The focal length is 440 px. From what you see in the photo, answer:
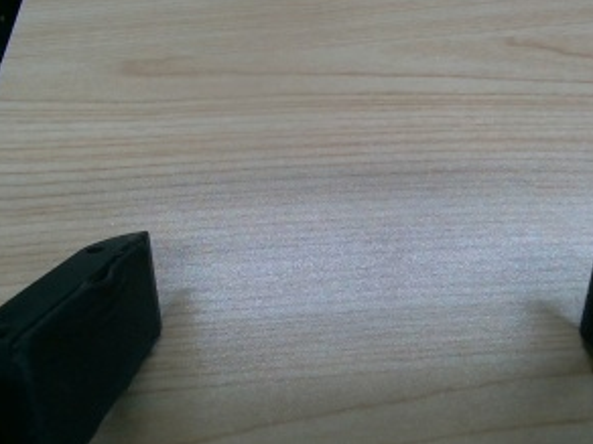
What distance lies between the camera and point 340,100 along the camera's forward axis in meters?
0.12

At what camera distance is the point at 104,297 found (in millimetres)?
70

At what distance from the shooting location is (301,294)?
0.10m

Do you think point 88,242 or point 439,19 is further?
point 439,19

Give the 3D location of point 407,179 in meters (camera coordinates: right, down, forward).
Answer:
(0.029, -0.011, 0.111)

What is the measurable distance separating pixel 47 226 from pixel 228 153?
4.7cm

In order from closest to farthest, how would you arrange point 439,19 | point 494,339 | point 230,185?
point 494,339, point 230,185, point 439,19

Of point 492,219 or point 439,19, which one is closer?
point 492,219

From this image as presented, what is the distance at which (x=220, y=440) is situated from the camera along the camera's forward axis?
8.7 cm

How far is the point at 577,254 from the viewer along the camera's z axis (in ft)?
0.33

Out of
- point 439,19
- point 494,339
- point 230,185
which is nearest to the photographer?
point 494,339

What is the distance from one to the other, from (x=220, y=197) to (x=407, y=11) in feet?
0.29

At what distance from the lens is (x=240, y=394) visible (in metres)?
0.09

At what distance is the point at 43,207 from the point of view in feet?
0.37

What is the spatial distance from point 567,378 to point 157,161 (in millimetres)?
109

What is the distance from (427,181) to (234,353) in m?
0.06

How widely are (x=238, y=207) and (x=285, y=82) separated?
0.04 m

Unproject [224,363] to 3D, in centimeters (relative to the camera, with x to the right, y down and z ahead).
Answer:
(-1.5, 3.0, 9.4)

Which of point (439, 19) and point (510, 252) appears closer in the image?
point (510, 252)

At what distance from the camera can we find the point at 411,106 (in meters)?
0.12

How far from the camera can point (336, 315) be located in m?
0.10

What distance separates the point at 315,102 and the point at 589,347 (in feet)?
0.30

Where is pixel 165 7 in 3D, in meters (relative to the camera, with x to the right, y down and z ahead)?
(-0.042, -0.070, 0.146)
